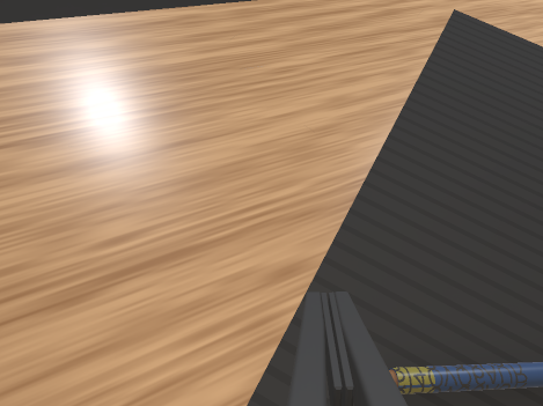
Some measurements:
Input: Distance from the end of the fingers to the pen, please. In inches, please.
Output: 3.0in
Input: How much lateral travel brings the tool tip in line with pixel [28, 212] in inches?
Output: 4.9in left
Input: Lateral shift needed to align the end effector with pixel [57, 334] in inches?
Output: 3.8in left
